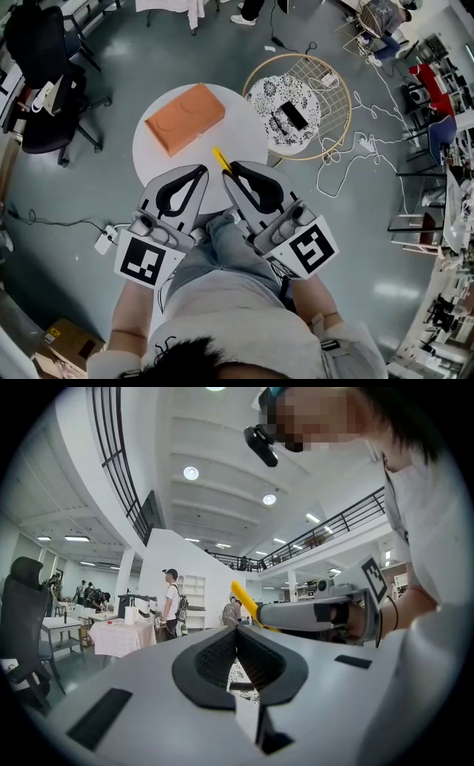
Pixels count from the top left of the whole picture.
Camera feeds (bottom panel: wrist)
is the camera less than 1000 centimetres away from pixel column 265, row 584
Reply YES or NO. YES.
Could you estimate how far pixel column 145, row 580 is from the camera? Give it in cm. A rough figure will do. 290 centimetres.
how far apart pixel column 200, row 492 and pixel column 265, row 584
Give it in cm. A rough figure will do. 668 centimetres.
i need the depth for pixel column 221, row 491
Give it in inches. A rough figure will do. 171 inches.
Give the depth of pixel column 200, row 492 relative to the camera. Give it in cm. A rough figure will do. 430 centimetres.
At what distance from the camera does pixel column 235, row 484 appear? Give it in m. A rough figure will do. 4.03 metres.
